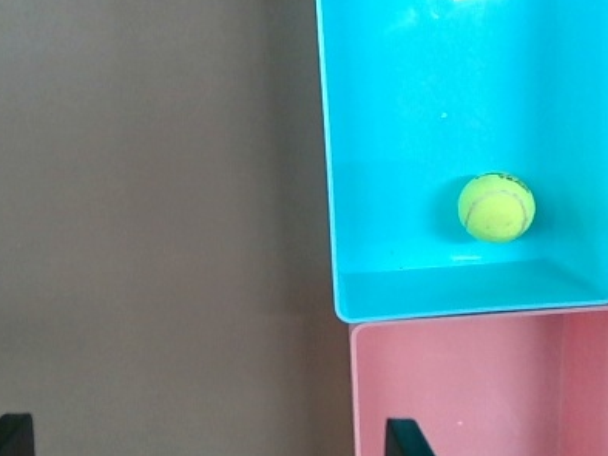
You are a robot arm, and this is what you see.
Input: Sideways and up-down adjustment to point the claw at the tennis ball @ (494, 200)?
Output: 22.8 centimeters right, then 3.0 centimeters up
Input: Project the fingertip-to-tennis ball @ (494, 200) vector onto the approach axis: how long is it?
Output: about 36.9 centimeters
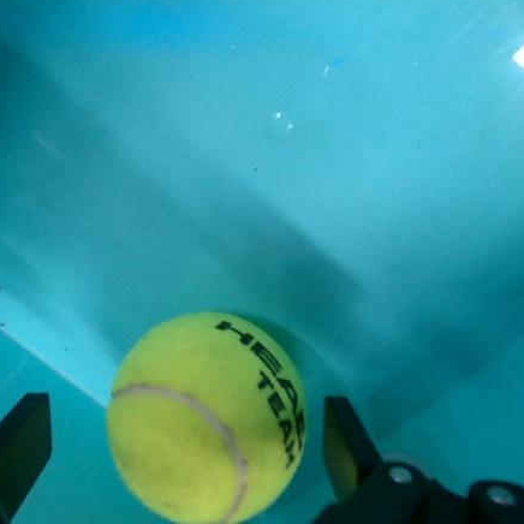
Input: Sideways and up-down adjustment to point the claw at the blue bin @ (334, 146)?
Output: 4.5 centimeters right, then 8.9 centimeters up
